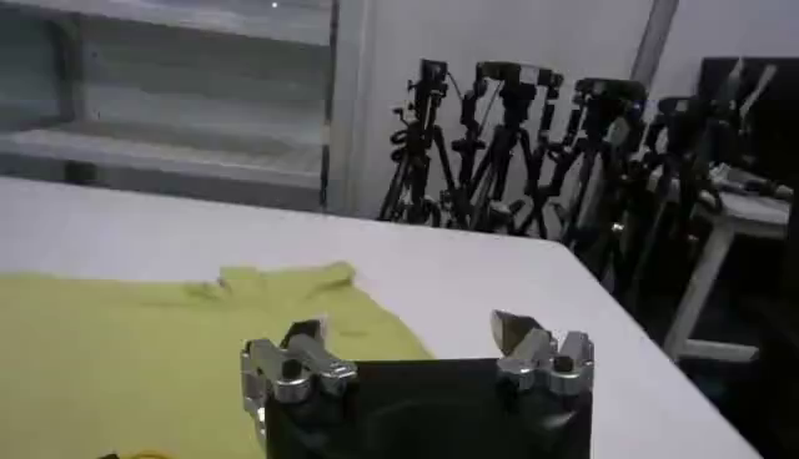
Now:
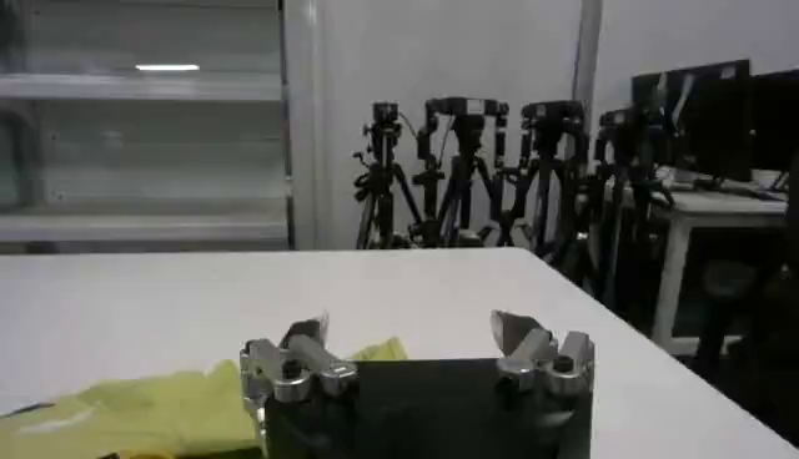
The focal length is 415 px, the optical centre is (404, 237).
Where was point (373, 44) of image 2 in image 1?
out of view
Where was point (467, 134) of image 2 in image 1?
[515, 103]
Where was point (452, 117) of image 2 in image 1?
[502, 83]
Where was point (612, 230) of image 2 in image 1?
[649, 221]
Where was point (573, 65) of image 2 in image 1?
[640, 38]
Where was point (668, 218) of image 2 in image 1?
[712, 221]
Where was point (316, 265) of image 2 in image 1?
[349, 232]
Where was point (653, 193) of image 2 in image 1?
[701, 193]
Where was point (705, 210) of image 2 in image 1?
[753, 217]
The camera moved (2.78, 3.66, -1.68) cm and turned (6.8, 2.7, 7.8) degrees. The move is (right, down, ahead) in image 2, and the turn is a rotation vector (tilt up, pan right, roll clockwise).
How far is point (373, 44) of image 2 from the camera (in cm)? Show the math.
Match in image 1: out of view, so can't triangulate
Depth by eye ~ 159.9 cm
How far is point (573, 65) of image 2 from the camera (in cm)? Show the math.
Match in image 1: (640, 38)
Lens distortion: small
With the camera's turn undone = (640, 38) rotated by (-6.8, -2.7, -7.8) degrees = (580, 73)
Disparity in y = 73 - 65 = 8 px, too small to triangulate
Depth by eye ~ 172.4 cm
